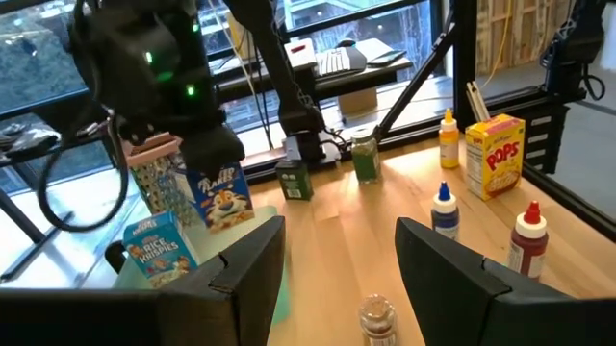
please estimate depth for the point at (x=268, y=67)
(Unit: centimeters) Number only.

58.5

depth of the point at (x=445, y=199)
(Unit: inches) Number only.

15.5

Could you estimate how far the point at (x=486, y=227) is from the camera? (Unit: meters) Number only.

0.466

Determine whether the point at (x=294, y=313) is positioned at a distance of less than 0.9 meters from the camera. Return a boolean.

True

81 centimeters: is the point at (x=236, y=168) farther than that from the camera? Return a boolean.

False

